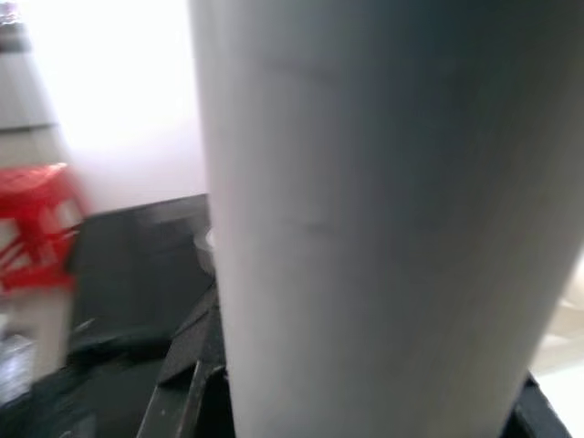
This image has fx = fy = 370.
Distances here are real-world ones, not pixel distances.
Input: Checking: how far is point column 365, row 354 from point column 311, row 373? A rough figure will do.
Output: 1 cm
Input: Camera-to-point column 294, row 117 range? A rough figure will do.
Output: 4 cm
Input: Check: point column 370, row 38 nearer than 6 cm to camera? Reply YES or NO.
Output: YES
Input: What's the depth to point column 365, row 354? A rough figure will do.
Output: 5 cm
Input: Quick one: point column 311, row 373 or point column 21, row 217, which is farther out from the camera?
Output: Point column 21, row 217
